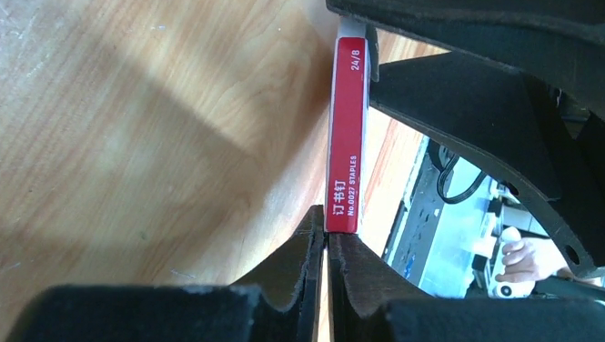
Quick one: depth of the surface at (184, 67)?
Around 104 mm.
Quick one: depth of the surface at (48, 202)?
Around 84 mm.
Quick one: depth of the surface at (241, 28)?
Around 117 mm.
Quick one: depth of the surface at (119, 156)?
Around 95 mm.
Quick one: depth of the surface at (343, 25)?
Around 140 mm.
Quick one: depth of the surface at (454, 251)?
Around 521 mm.
